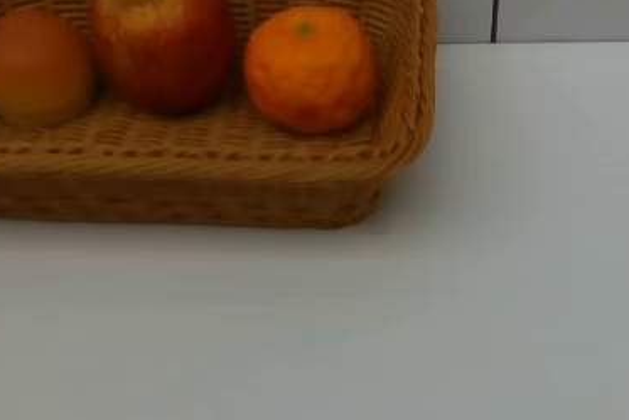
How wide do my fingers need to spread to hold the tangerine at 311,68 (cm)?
7.5 cm wide.
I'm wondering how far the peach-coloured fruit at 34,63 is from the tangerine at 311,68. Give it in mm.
The distance is about 156 mm.
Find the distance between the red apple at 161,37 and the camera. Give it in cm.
About 57.0 cm.
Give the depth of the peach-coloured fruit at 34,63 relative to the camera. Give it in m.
Depth: 0.581 m.
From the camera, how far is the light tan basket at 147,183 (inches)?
I'd estimate 20.6 in.
